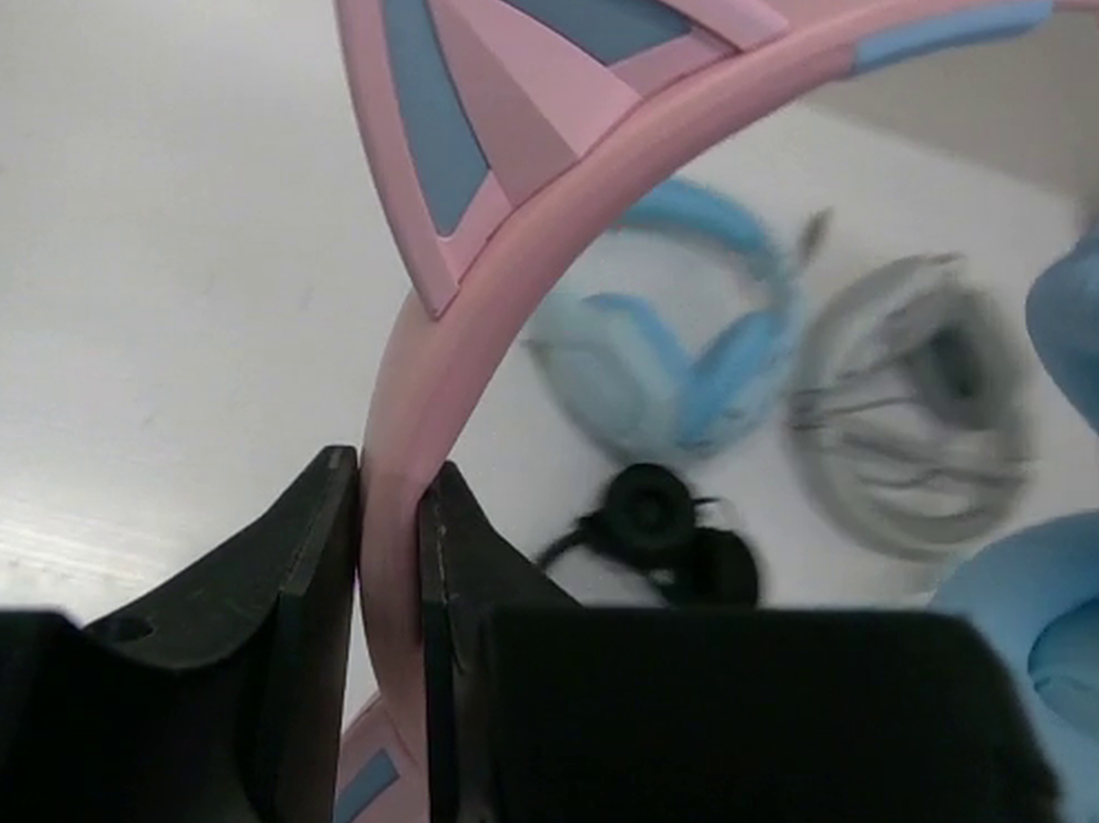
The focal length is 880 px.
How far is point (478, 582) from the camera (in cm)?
9.0
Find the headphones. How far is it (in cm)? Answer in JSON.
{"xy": [913, 327], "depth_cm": 64.5}
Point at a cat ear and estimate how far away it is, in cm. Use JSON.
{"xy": [507, 21], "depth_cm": 10.1}
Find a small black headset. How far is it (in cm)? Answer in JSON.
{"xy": [647, 531], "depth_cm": 57.7}
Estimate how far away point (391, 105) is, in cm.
10.6
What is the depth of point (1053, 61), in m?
0.71
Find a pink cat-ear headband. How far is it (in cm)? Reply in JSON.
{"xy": [542, 56], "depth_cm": 10.2}
